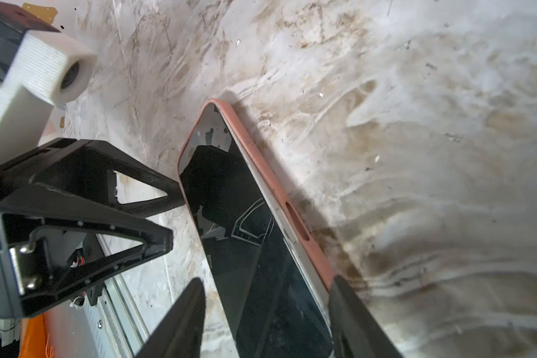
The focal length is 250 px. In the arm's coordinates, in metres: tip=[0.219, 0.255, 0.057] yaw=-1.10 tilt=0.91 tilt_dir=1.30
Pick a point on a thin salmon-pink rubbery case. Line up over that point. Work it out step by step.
Thin salmon-pink rubbery case: at (321, 264)
Spot straight below the gripper: (304, 271)
Offset right in the image ≈ 0.004 m
Offset up in the image ≈ 0.001 m
Image right, in the arm's axes = (cos(yaw), sin(yaw)) = (cos(-1.10), sin(-1.10)) = (0.454, -0.891)
Image up, in the arm's axes = (-sin(yaw), cos(yaw)) = (0.891, 0.454)
Move = offset right × image right + offset up × image up = 0.004 × (0.454, -0.891) + 0.001 × (0.891, 0.454) = (0.003, -0.003) m
Goal = tip + move = (0.219, 0.255) + (0.003, -0.003) = (0.222, 0.252) m
Length of the move = √(0.003² + (-0.003)²) = 0.004 m
Lined up to begin with (within 0.02 m)? 0.004 < 0.02, so yes
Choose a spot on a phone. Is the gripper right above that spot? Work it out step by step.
Phone: at (271, 269)
Spot straight below the gripper: (304, 271)
Offset right in the image ≈ -0.020 m
Offset up in the image ≈ -0.004 m
Image right, in the arm's axes = (cos(yaw), sin(yaw)) = (cos(-1.10), sin(-1.10)) = (0.454, -0.891)
Image up, in the arm's axes = (-sin(yaw), cos(yaw)) = (0.891, 0.454)
Move = offset right × image right + offset up × image up = -0.020 × (0.454, -0.891) + (-0.004) × (0.891, 0.454) = (-0.013, 0.016) m
Goal = tip + move = (0.219, 0.255) + (-0.013, 0.016) = (0.206, 0.271) m
Length of the move = √((-0.013)² + 0.016²) = 0.021 m
Lined up (within 0.02 m)? 0.021 ≥ 0.02, so no
